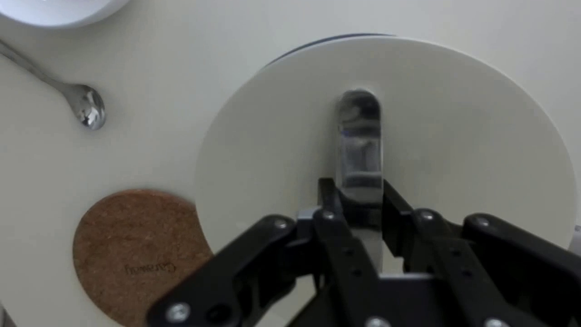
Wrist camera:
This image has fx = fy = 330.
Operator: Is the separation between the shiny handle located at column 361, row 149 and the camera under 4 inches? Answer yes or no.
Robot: no
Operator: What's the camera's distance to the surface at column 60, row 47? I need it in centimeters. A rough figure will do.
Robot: Close to 32 centimeters.
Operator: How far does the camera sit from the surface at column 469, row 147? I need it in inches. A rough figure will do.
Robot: That's 7 inches.
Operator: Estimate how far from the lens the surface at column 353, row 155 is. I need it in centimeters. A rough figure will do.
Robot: 15 centimeters, roughly.
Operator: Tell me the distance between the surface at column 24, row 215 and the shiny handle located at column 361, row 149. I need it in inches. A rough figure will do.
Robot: Roughly 16 inches in a straight line.
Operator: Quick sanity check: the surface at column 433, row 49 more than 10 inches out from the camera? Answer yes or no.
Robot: no
